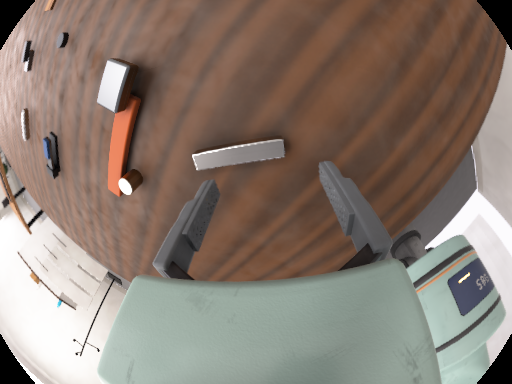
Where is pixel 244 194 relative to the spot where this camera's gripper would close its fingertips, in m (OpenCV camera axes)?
(-0.023, 0.013, 0.083)

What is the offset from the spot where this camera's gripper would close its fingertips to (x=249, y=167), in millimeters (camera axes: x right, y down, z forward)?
(-16, -18, 62)

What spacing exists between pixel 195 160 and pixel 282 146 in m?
0.091

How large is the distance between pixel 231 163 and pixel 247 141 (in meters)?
0.028

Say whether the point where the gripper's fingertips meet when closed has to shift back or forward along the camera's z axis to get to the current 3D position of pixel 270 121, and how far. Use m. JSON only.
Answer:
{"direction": "forward", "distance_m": 0.033}

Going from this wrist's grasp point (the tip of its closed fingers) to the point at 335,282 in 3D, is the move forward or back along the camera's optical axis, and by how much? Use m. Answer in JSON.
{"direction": "back", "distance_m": 0.100}

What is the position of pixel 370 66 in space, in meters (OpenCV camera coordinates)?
(0.118, -0.129, 0.121)

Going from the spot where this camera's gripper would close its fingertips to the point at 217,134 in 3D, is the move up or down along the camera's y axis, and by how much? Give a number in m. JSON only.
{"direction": "up", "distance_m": 0.051}

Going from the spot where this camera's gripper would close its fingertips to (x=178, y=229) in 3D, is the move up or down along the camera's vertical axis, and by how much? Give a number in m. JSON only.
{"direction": "down", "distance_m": 0.031}

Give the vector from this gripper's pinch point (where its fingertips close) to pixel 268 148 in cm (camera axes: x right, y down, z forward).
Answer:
(0.3, -3.2, 3.2)

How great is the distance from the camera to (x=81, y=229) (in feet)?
1.059

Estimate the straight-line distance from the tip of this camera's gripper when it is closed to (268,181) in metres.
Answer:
0.071

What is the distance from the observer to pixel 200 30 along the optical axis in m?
0.115

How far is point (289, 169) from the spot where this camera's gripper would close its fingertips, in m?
0.069

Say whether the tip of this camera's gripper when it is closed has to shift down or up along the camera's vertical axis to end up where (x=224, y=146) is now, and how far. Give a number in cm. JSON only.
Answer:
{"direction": "up", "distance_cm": 3.6}

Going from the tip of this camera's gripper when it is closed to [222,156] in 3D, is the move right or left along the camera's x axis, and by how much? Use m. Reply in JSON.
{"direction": "left", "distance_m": 0.043}

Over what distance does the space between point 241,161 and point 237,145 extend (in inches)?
0.67

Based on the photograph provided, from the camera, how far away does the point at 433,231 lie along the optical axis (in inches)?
49.90

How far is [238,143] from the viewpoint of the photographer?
0.172m

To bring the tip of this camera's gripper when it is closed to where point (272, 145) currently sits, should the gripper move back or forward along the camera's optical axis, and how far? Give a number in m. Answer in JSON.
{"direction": "forward", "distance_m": 0.030}
